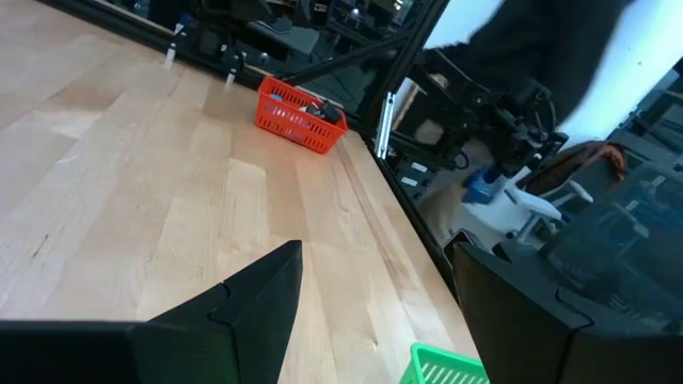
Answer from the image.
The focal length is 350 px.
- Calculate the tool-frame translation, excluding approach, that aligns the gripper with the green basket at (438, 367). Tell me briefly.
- It's 2 in right and 6 in down.
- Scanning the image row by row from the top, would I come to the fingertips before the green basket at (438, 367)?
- Yes.
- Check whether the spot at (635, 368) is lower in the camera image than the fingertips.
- Yes.
